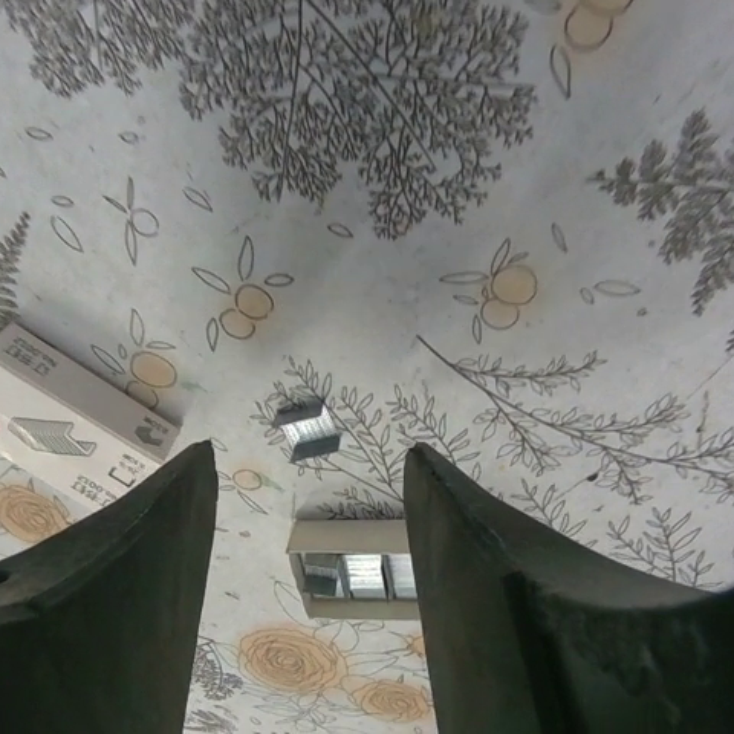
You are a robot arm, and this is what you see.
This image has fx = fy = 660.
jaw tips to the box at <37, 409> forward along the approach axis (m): 0.02
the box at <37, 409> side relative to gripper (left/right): left
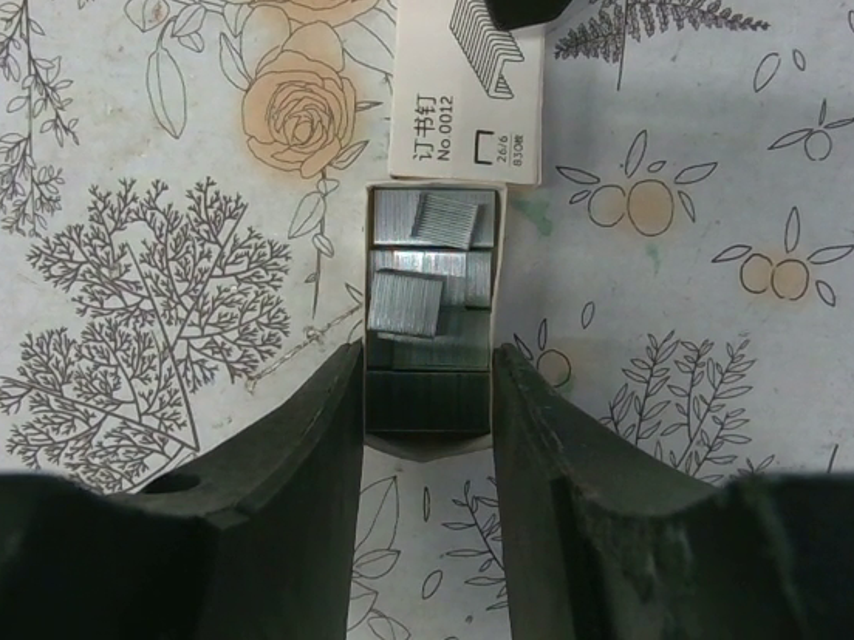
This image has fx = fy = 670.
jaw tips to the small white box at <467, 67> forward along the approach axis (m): 0.04
